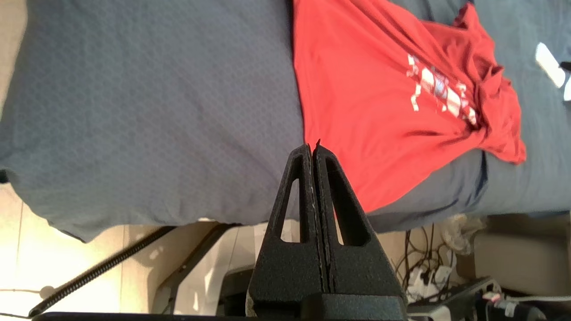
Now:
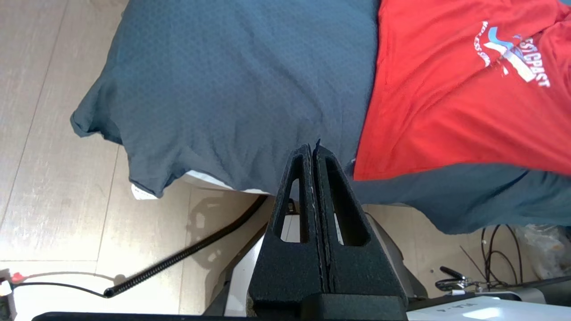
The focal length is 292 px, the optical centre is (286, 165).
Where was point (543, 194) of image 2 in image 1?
[463, 213]
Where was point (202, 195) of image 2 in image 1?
hidden
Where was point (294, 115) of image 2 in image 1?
[247, 186]
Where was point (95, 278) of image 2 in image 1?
[15, 294]
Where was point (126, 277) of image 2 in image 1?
[54, 288]
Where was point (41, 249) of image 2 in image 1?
out of view
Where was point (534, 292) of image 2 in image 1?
[445, 309]
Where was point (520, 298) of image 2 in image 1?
[434, 319]
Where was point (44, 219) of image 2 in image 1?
out of view
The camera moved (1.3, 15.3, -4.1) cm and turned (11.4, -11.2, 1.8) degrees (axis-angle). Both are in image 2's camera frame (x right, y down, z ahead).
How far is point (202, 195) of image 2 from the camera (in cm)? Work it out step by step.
Same point in image 1: hidden, so can't triangulate
Depth by eye ≈ 84.5 cm
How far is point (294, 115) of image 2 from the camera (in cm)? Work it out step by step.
Same point in image 1: (247, 186)
Lens distortion: small
Without the rotation = (247, 186) rotated by (-11.4, 11.2, -1.8) degrees = (306, 246)
Shift in y = 246 − 115 = 131 px
Pixels from centre = 246 − 165 = 81 px
Depth = (focal length × move down − pixels from centre × move ahead) ÷ shift = (292 × 15.3 − 81 × (-4.1)) ÷ 131 = (4467.6 − (-332.1)) ÷ 131 = 4799.7 ÷ 131 = 36.6 cm
